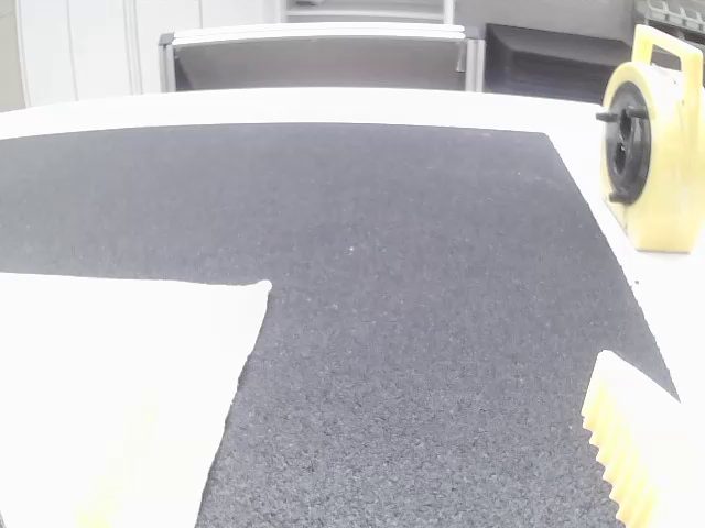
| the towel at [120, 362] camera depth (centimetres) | 40.3 |
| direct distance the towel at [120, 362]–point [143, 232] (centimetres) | 20.4 |
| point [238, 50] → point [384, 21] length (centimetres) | 226.9 |
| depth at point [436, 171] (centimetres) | 70.2 |
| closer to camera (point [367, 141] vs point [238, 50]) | point [367, 141] |
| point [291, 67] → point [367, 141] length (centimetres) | 72.3 |
